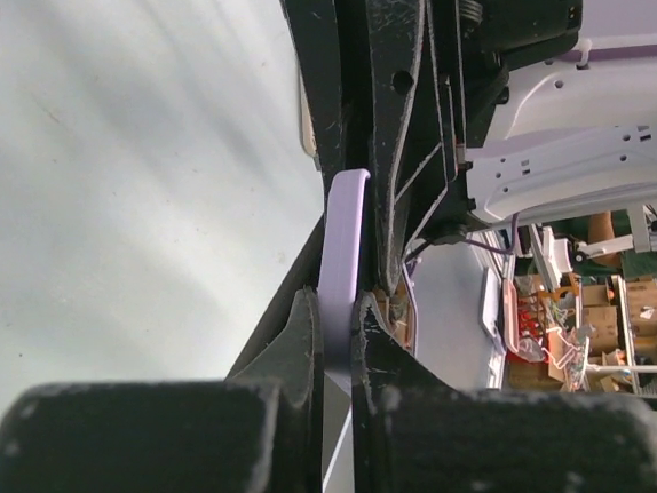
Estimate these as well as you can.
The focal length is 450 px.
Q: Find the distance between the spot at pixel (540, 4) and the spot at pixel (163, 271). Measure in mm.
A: about 294 mm
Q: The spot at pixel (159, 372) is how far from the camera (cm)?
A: about 32.2 cm
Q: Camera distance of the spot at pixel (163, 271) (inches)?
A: about 13.3 in
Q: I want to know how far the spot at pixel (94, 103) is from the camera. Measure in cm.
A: about 31.4 cm
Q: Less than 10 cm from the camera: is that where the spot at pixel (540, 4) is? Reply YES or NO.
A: NO
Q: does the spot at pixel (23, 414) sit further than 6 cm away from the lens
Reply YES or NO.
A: NO
